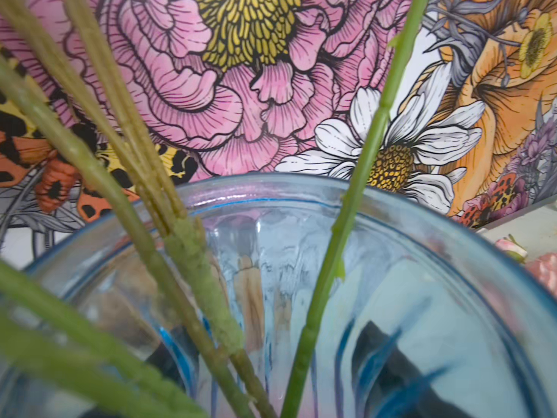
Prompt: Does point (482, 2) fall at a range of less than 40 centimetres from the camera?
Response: Yes.

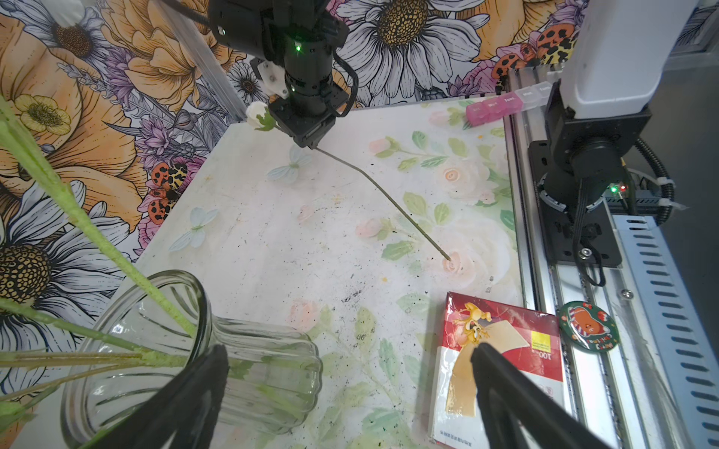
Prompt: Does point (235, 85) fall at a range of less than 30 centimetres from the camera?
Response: No.

